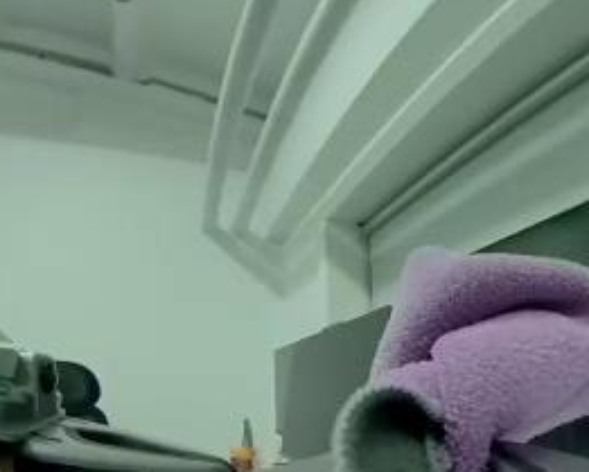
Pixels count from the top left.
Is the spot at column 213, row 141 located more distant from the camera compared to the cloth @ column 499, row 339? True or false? true
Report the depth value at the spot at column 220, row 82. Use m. 2.964 meters
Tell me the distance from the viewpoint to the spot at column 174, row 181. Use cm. 259.9 centimeters
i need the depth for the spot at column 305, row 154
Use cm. 175.2 centimeters
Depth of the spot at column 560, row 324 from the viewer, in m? 0.078 meters
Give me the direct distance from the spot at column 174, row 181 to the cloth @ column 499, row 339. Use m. 2.705 meters
